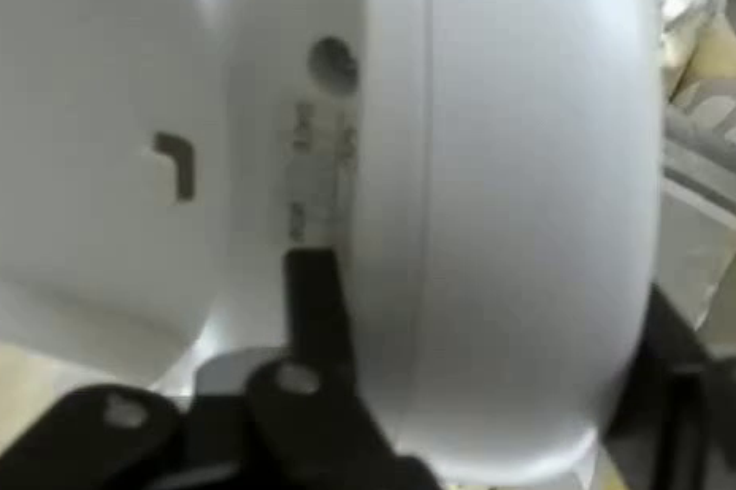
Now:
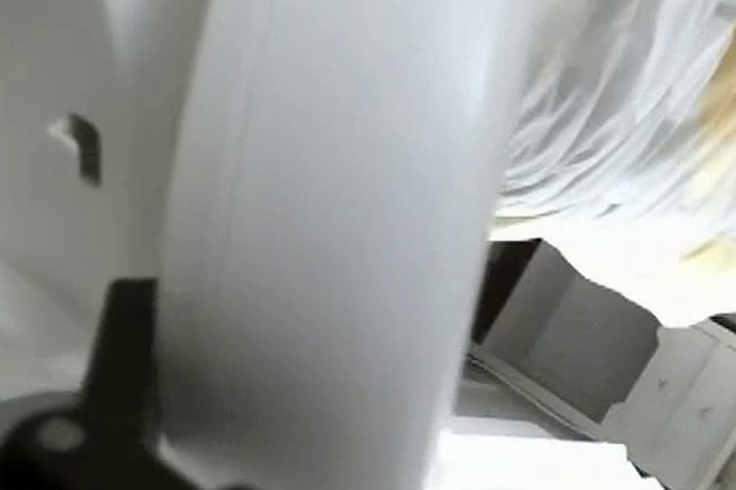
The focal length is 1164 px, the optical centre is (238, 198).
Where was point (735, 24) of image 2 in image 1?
hidden
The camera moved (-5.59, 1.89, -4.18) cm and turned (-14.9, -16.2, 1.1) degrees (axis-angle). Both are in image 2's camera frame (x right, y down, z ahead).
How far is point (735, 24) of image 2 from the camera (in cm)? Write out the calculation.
In image 1: hidden, so can't triangulate
Depth ≈ 112.1 cm
